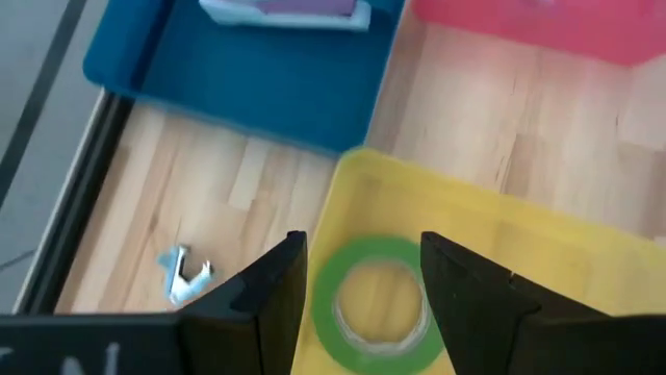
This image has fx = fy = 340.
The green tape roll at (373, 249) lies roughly 19 centimeters from the fingertips.
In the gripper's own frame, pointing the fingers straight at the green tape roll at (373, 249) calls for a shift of 2 centimeters right and 9 centimeters down.
